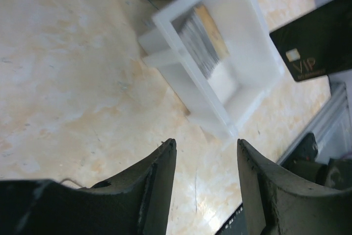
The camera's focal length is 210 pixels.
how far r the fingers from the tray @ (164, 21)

My estimate: 10 centimeters.

